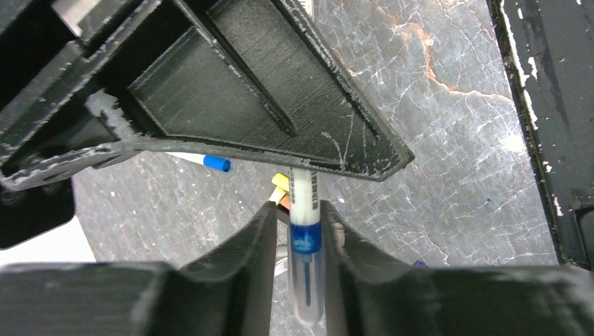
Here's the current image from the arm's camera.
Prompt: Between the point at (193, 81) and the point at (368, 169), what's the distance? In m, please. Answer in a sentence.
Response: The distance of the point at (193, 81) from the point at (368, 169) is about 0.061 m.

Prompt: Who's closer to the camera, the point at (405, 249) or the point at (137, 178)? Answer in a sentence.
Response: Measured from the camera, the closer of the point at (405, 249) and the point at (137, 178) is the point at (405, 249).

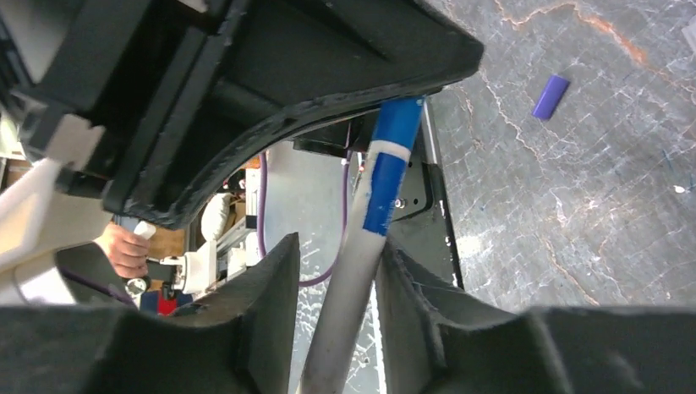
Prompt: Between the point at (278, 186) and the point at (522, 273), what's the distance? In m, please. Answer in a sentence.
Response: The distance of the point at (278, 186) from the point at (522, 273) is about 0.503 m.

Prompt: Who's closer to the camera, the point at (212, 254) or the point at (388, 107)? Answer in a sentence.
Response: Measured from the camera, the closer of the point at (212, 254) and the point at (388, 107) is the point at (388, 107).

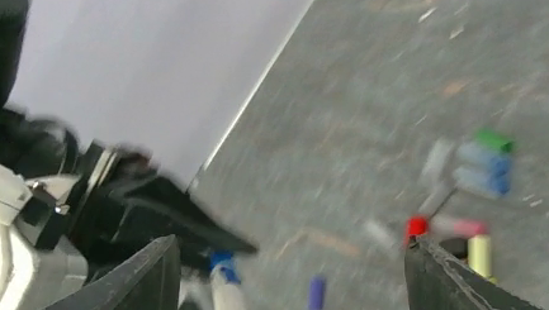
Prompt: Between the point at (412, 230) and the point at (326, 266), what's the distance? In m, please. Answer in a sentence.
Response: The distance of the point at (412, 230) from the point at (326, 266) is about 0.102 m.

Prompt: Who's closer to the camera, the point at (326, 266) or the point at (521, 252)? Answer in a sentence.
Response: Measured from the camera, the closer of the point at (326, 266) and the point at (521, 252) is the point at (521, 252).

